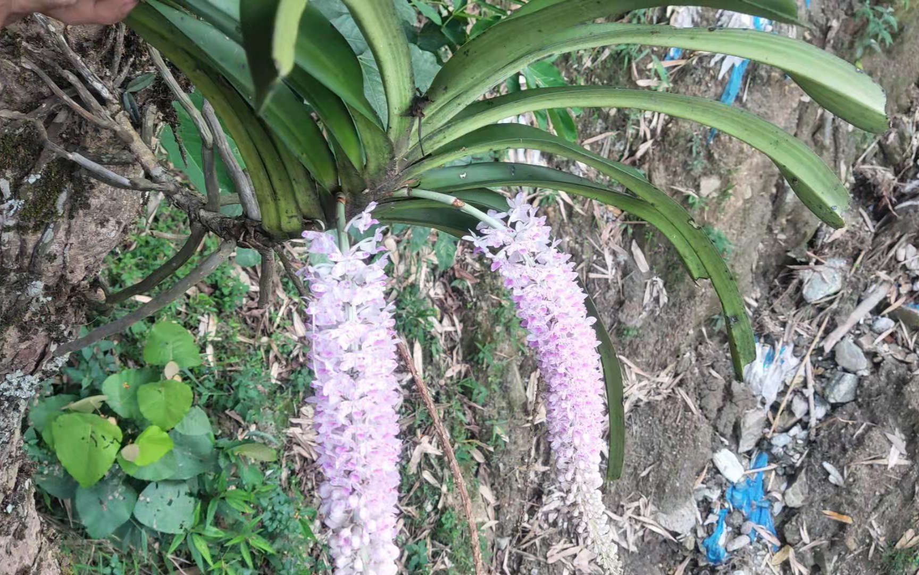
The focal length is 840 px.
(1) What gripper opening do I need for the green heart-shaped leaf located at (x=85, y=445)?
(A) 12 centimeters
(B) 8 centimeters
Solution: B
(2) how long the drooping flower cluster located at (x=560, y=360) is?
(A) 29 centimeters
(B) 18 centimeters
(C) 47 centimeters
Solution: A
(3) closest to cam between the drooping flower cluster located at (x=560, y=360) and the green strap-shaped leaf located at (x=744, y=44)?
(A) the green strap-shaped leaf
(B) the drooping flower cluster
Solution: A
